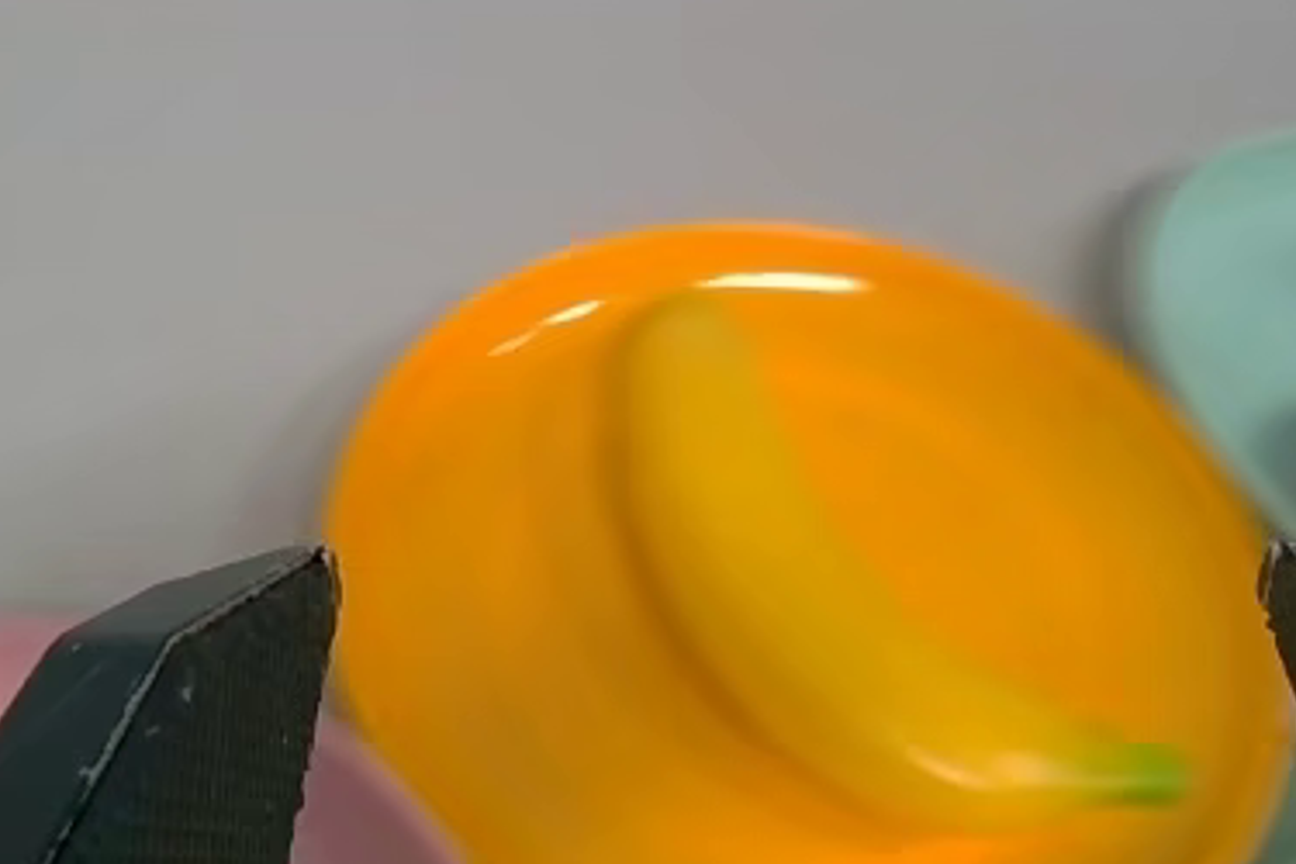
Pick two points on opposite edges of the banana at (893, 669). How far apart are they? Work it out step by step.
Actual size ≈ 12.3 cm
Edges: (613, 391), (1045, 820)
Size in pixels = √((1045 - 613)² + (820 - 391)²) = 609 px
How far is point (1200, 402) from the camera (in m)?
0.32
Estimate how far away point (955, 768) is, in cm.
24.3
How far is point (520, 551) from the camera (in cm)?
27.1
